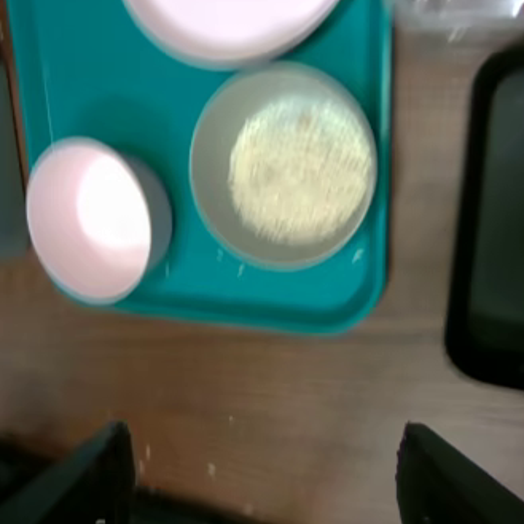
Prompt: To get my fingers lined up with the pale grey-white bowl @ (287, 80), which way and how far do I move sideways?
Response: 0.013 m right

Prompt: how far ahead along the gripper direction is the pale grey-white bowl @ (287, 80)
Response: 0.258 m

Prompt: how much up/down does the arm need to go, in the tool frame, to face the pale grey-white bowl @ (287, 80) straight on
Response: 0.041 m up

